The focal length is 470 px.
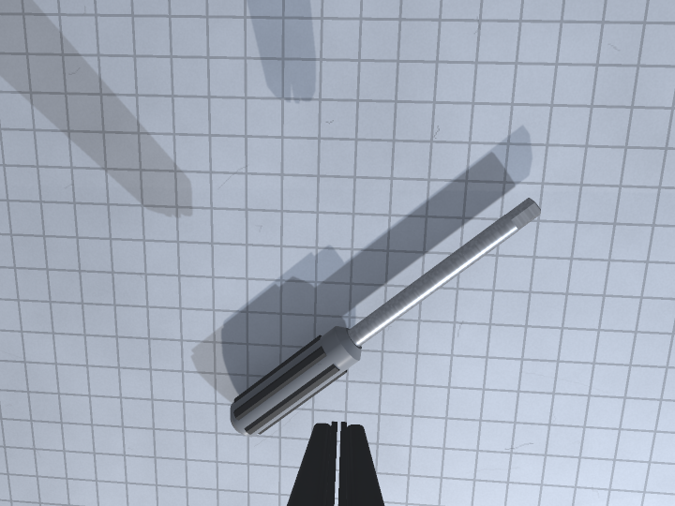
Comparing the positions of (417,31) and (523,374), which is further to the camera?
(523,374)

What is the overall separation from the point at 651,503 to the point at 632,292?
0.09m

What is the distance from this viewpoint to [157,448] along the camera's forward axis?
20.0 centimetres

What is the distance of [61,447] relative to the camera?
8.00 inches

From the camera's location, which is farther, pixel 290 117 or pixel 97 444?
pixel 97 444

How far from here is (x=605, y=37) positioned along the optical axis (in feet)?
0.52

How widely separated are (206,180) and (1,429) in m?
0.15

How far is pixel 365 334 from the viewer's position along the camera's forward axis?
0.562 feet

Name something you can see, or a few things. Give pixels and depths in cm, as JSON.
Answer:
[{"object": "screwdriver", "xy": [347, 342], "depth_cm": 17.0}]

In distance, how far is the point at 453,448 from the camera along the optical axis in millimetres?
191

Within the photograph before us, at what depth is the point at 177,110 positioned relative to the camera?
172mm

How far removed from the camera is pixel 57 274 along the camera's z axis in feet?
0.62

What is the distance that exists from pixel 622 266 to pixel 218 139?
6.19 inches

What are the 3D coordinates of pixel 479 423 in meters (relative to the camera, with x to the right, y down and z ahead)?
(0.057, 0.069, 0.188)

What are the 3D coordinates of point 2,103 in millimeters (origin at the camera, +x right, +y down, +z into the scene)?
(-127, -56, 176)

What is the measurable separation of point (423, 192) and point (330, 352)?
6.8 centimetres

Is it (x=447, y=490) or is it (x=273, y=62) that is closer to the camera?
(x=273, y=62)

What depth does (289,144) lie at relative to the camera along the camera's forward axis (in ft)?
0.56
